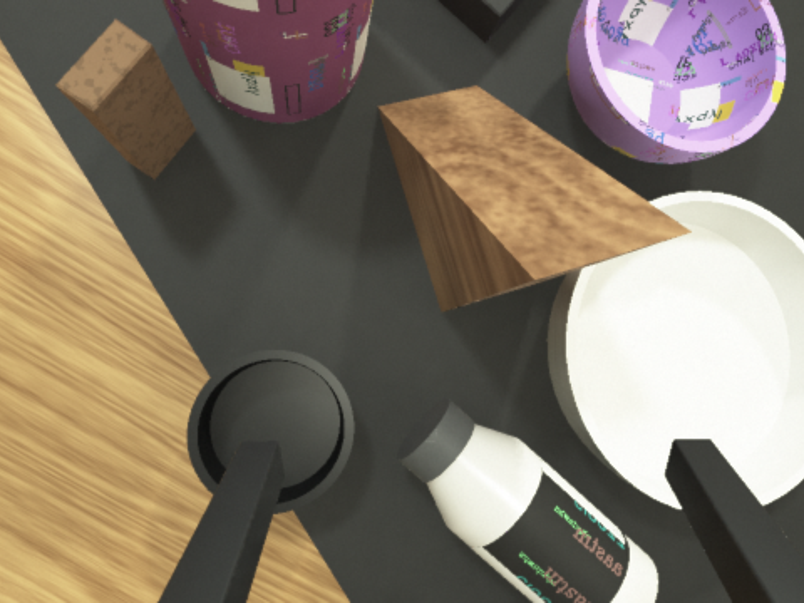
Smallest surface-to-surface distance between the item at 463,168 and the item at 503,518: 1.4 in
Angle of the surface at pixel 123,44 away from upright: 90 degrees
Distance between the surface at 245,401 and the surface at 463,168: 4.8 in
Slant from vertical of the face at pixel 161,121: 0 degrees
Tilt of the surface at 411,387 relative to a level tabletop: 0 degrees
